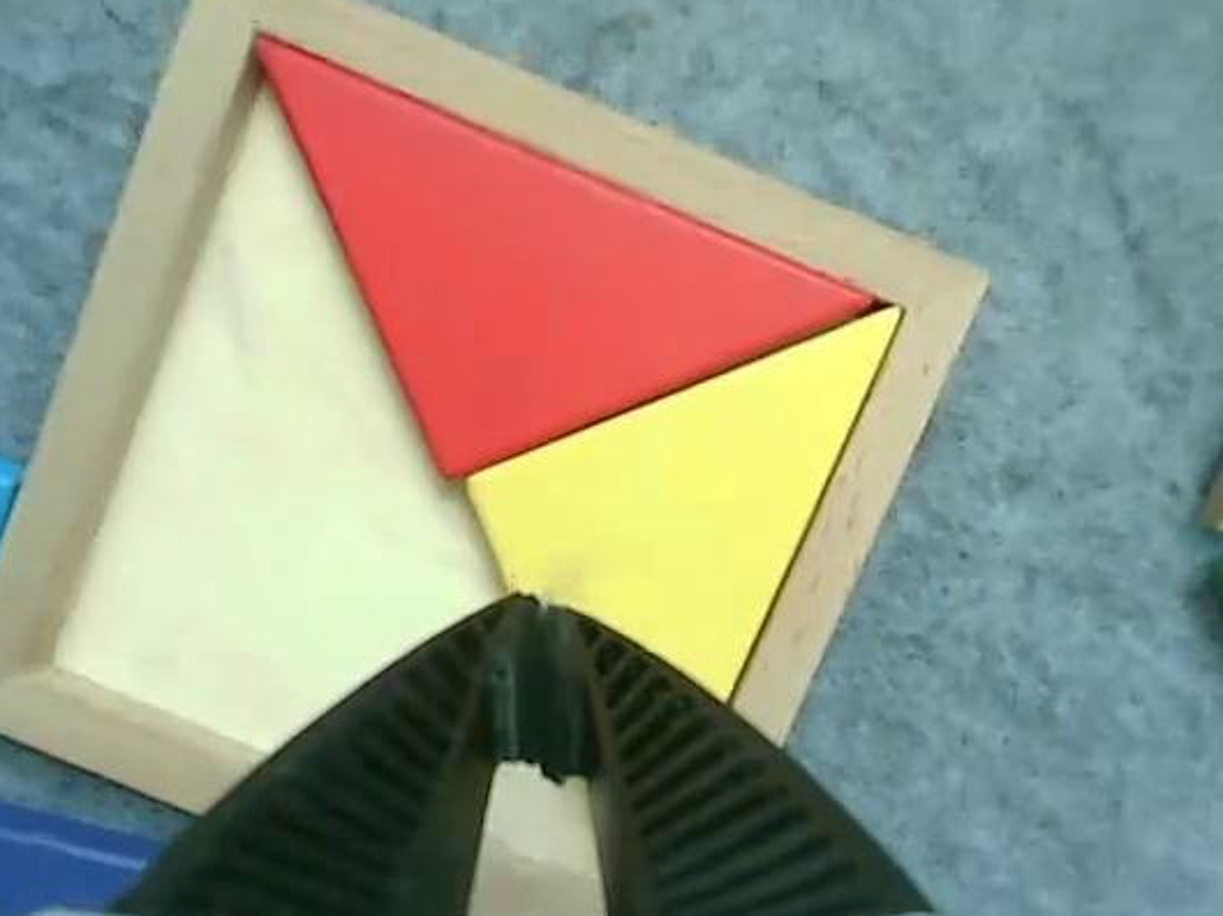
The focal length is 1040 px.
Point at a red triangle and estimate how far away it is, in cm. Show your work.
Location: (546, 301)
Endpoints: (439, 467), (568, 167)
Size in pixels = sqrt((568 - 439)^2 + (467 - 167)^2) = 327 px
Actual size ≈ 4.7 cm
Depth = focal length * actual size / size in pixels = 1040 * 4.7 / 327 = 14.9 cm
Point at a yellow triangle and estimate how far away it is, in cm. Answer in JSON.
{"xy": [660, 521], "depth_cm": 15.2}
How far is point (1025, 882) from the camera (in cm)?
16.5
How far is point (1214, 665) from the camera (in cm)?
16.3
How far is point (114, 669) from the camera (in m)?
0.163
